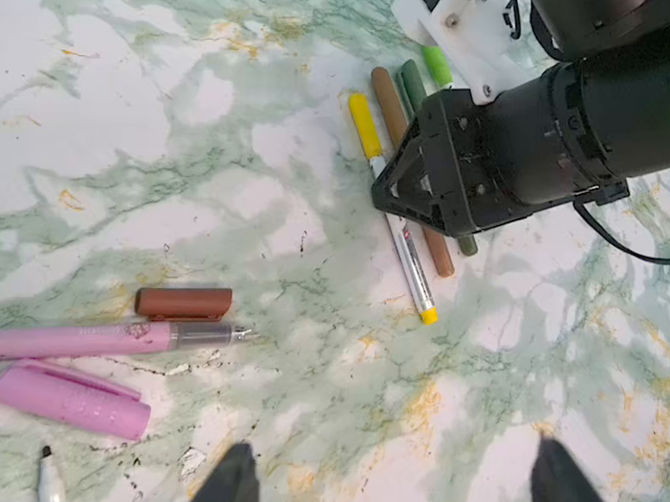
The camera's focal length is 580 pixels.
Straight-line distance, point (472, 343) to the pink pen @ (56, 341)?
0.237 m

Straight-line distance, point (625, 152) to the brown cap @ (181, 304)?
0.202 m

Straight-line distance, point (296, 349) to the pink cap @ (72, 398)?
0.106 m

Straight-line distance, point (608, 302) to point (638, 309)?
0.044 m

